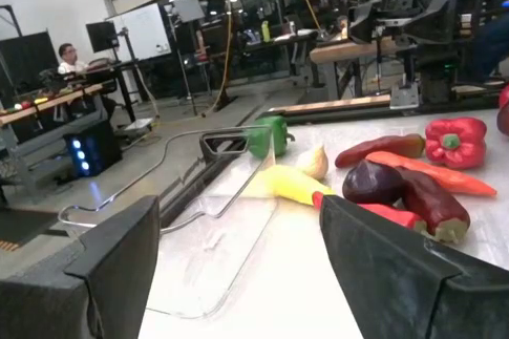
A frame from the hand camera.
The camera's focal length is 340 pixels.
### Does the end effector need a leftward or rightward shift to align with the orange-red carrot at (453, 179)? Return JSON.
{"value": "right"}

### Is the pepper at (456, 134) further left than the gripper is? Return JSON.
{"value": false}

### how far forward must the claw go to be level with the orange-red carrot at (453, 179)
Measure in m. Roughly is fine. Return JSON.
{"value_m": 0.27}

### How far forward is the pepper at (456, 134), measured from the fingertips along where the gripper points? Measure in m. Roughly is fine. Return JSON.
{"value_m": 0.32}

